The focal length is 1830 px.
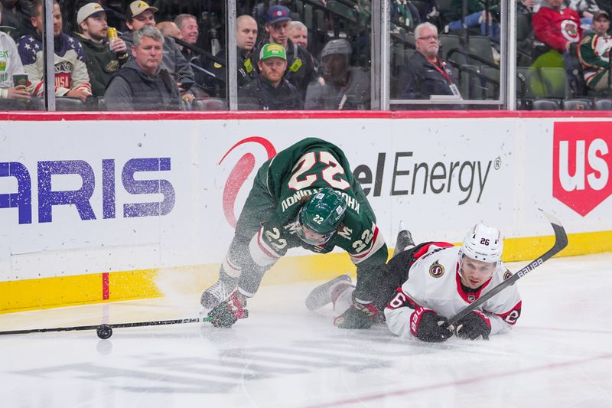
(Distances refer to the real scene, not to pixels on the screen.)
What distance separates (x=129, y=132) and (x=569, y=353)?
362 cm

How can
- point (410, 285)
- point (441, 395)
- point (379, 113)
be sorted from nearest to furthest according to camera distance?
point (441, 395) → point (410, 285) → point (379, 113)

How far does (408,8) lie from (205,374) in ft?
20.5

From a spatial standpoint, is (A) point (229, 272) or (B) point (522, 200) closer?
(A) point (229, 272)

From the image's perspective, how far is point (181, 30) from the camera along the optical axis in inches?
471

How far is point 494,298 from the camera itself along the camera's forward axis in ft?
30.3

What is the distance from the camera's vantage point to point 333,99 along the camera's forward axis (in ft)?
43.5

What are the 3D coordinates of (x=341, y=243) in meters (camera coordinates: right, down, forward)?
(0.18, 0.20, 9.27)

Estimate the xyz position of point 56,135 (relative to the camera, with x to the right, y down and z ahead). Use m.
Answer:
(-1.48, -0.41, 10.88)

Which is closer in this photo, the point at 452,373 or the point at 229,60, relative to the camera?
the point at 452,373

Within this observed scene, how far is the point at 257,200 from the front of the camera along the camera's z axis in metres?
10.2

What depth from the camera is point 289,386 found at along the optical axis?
768cm

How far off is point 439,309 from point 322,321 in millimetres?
1308

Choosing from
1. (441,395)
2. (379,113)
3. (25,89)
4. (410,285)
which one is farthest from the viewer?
(379,113)

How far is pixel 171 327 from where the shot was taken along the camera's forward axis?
9945mm

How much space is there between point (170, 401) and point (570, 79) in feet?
29.4

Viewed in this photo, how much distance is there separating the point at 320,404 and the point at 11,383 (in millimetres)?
1428

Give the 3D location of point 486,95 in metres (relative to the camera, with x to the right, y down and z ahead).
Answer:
(1.44, -0.86, 14.54)

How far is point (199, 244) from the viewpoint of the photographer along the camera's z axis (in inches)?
472

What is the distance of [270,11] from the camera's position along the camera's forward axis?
12.6 metres

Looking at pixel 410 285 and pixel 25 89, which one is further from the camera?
pixel 25 89

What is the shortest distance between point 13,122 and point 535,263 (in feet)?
10.7

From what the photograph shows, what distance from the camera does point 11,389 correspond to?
24.9ft
